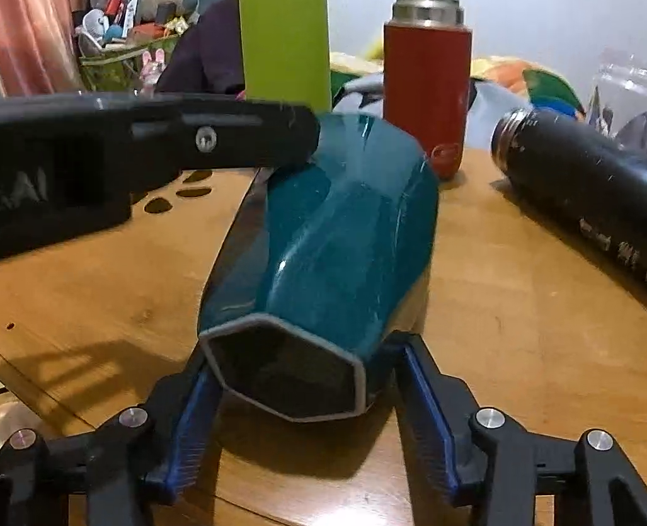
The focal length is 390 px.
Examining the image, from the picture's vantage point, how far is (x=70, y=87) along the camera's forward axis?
1441 mm

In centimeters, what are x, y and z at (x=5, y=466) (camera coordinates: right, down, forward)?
(-6.5, 4.3, 5.2)

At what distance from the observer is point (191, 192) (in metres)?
0.257

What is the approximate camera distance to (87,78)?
152.7 centimetres

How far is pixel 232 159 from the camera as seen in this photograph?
87mm

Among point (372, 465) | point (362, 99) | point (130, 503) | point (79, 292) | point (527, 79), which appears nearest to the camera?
point (130, 503)

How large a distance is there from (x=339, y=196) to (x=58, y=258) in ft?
0.622

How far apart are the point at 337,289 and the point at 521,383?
91mm

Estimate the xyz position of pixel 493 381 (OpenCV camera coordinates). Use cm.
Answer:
(6.2, 4.3, 12.8)

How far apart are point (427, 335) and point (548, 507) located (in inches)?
3.23

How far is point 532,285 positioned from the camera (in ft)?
0.559

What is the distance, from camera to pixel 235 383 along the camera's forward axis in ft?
0.308

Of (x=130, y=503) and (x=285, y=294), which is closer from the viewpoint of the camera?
(x=130, y=503)

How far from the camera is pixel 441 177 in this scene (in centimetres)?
25.7

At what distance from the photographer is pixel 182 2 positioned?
1.435 m

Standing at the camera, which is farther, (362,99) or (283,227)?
(362,99)

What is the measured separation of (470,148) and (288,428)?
288 mm
